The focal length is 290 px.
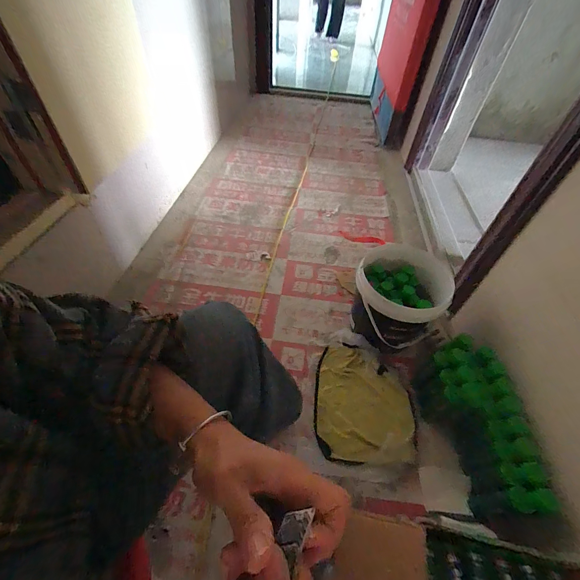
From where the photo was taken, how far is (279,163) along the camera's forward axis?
1.974 meters

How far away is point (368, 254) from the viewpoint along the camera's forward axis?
38.82 inches

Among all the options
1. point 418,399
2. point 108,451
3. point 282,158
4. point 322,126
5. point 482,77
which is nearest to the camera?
point 108,451

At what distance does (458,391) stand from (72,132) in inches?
54.72

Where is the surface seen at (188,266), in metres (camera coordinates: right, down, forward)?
(-0.430, -0.102, 1.240)

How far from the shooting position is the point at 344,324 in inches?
40.64

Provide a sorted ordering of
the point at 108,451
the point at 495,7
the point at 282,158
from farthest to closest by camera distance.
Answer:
the point at 282,158, the point at 495,7, the point at 108,451

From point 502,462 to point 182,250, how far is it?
51.44 inches

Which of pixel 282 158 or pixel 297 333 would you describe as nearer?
pixel 297 333

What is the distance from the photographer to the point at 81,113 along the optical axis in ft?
2.863

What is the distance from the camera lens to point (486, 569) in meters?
0.500

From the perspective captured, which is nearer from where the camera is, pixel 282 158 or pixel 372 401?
pixel 372 401

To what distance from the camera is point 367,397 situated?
0.868m

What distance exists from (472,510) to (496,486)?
0.076 meters

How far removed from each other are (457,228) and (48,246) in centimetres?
177.5

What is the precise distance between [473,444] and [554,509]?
0.556 ft

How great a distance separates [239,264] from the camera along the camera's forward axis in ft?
4.123

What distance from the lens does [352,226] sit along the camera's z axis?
147.4 centimetres

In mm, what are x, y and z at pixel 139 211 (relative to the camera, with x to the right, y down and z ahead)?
(-665, -349, 1289)

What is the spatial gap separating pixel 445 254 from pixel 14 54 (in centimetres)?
144.5

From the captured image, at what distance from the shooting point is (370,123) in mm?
2345

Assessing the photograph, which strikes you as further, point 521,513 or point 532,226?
point 532,226

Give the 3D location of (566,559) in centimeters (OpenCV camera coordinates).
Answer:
(48.0, 46.7, 50.6)
